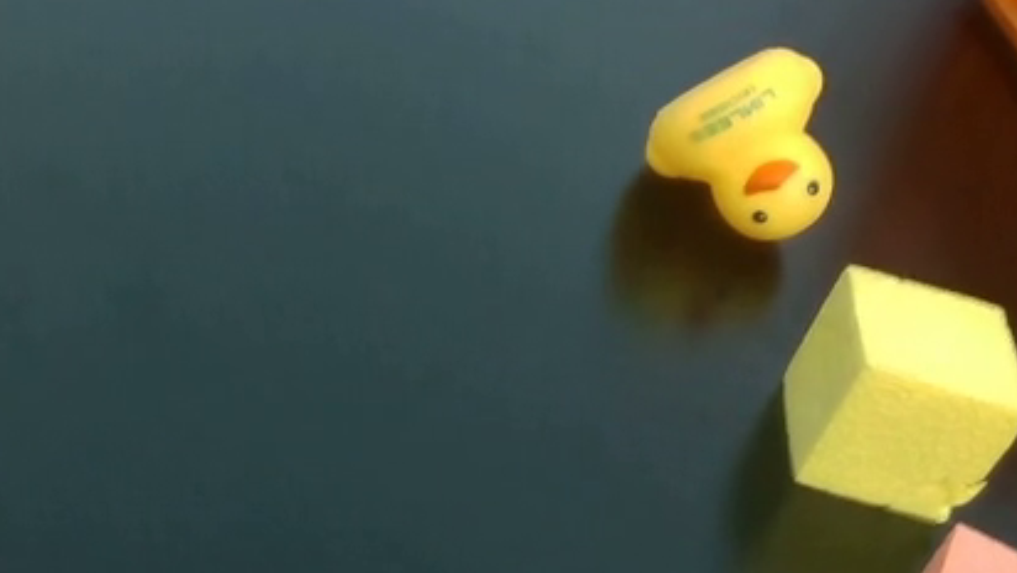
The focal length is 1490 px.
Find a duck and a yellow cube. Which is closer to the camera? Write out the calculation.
Duck: at (734, 132), depth ≈ 39.0 cm
Yellow cube: at (909, 403), depth ≈ 31.7 cm
Compare the depths: 31.7 < 39.0
Answer: yellow cube
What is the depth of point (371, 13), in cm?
45.8
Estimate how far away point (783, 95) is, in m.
0.39
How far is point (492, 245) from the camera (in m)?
0.38
